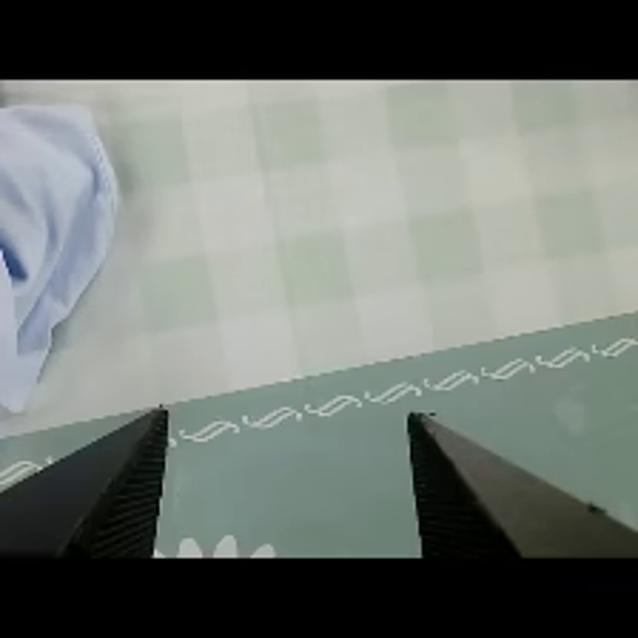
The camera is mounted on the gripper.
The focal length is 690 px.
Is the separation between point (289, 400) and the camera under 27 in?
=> Yes.
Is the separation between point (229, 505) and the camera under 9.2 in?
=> No.
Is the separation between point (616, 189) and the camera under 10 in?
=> No.
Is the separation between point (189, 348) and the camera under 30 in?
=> Yes.
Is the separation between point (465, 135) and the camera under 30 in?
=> Yes.
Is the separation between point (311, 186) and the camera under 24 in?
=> Yes.
